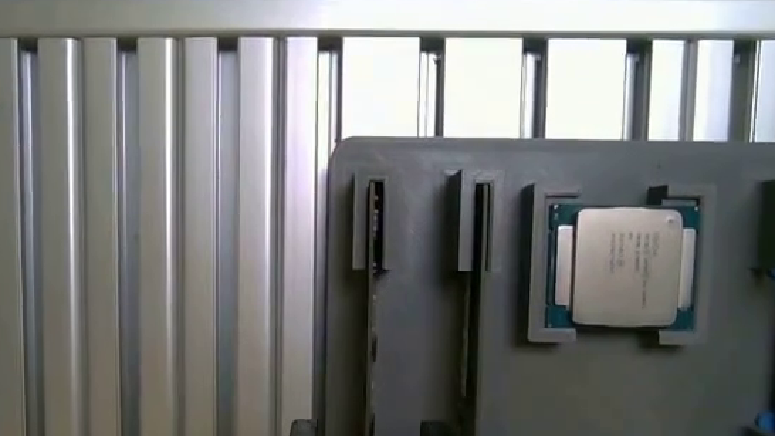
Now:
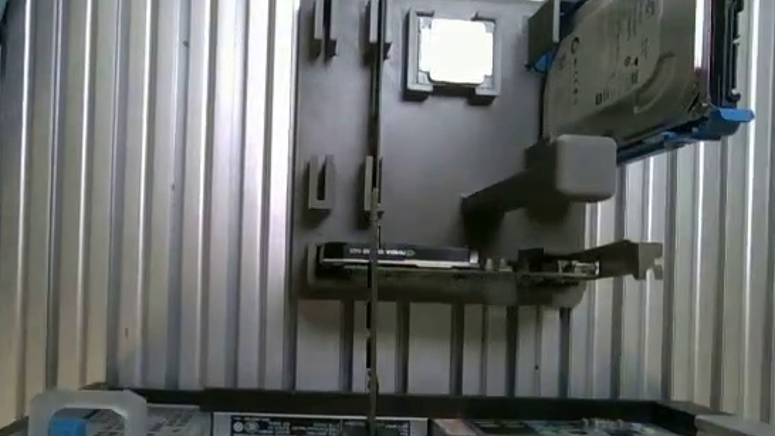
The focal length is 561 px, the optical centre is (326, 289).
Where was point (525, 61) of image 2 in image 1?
[753, 263]
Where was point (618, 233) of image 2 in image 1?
out of view
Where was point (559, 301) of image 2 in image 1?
out of view
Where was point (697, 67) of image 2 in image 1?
out of view
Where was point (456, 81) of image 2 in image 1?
[621, 324]
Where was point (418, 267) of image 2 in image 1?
out of view
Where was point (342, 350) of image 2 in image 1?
out of view
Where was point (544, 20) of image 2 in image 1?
out of view
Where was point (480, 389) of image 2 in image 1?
out of view
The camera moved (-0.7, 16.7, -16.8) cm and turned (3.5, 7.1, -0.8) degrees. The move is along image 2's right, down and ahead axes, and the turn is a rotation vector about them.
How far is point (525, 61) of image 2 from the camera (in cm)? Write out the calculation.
Same point in image 1: (753, 263)
Lens distortion: small
Corrected for the turn = (753, 263) rotated by (-3.5, -7.1, 0.8) degrees = (652, 303)
Parallax in y = 303 − 61 = 242 px
Pixels from centre = 303 − 289 = 14 px
Depth = (focal length × move down − pixels from centre × move ahead) / parallax = (561 × 16.7 − 14 × (-16.8)) / 242 = (9368.7 − (-235.2)) / 242 = 9603.9 / 242 = 39.7 cm
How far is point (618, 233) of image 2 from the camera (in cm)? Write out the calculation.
Same point in image 1: out of view, so can't triangulate
Depth by eye ≈ 41.0 cm
